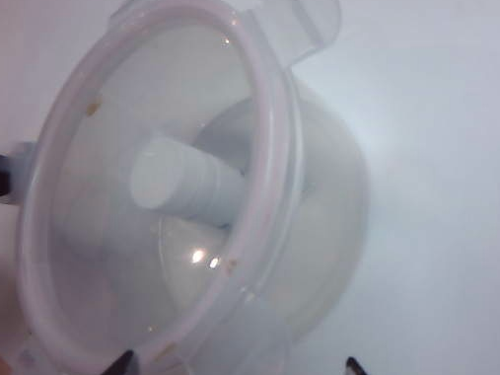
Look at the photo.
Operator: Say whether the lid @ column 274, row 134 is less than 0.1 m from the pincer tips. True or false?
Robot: True.
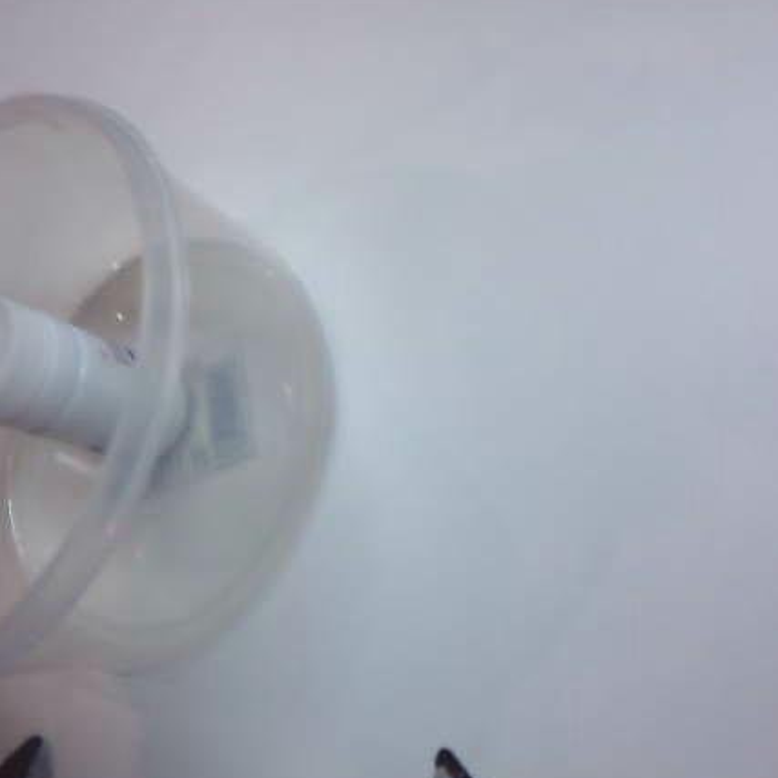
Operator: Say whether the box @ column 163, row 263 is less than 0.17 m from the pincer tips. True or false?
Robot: True.
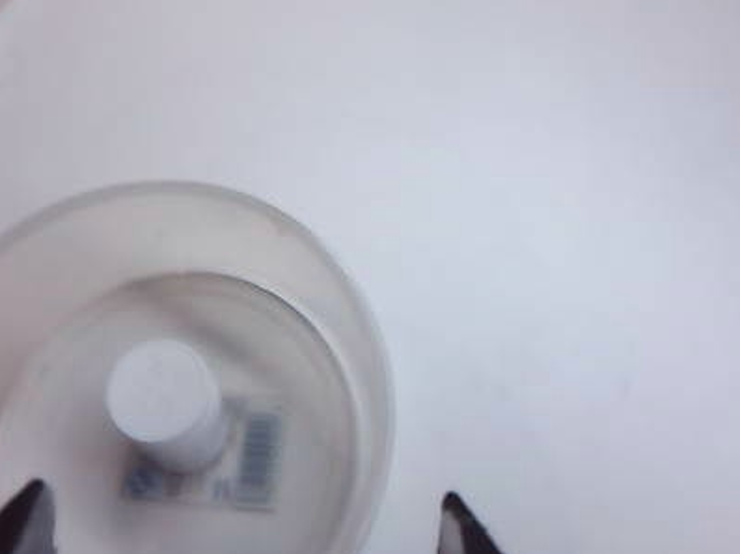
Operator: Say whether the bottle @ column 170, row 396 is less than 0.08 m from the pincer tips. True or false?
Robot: False.
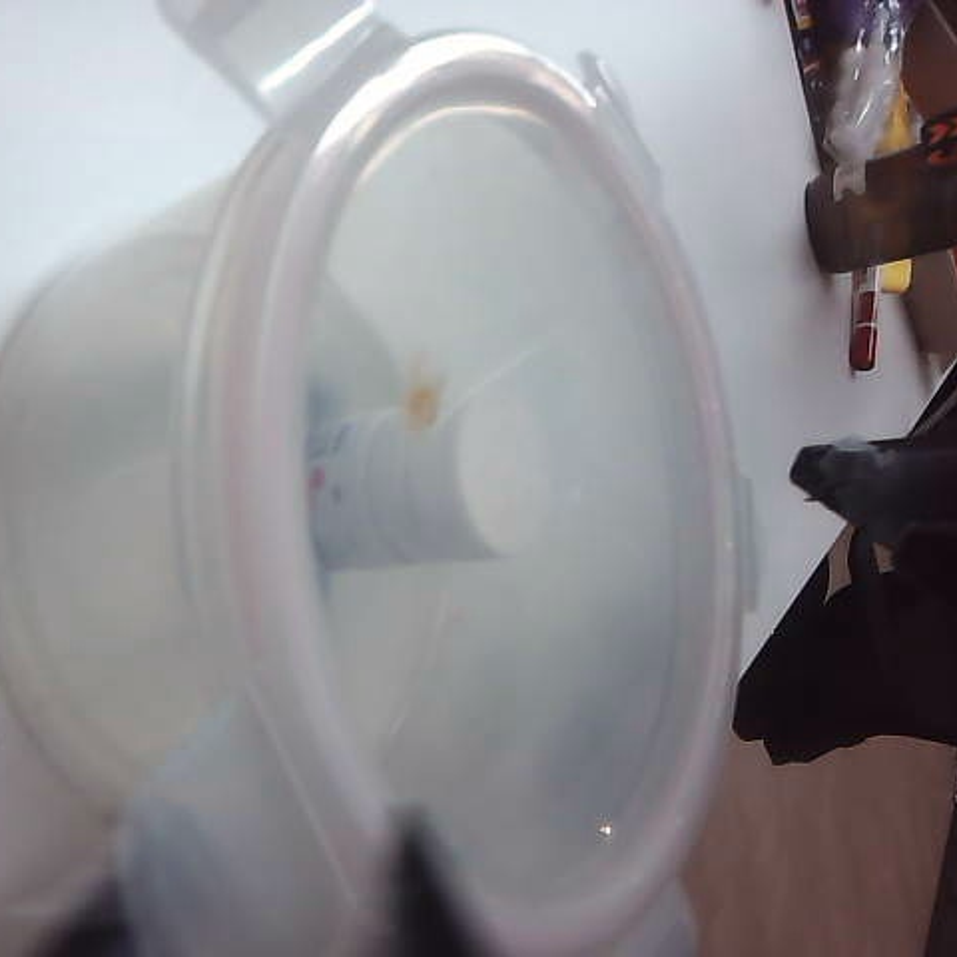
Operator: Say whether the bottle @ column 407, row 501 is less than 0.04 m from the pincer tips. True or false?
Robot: False.
